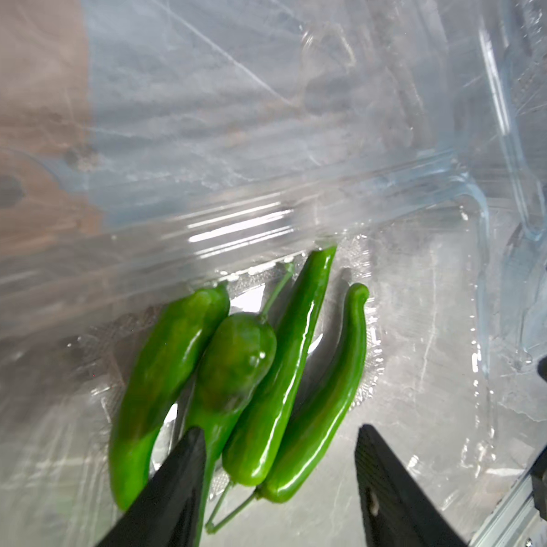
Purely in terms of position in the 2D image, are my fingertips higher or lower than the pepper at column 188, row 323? lower
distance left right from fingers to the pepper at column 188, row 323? left 0.035m
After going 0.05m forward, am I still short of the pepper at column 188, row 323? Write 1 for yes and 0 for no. 0
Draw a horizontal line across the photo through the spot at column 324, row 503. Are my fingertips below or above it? above
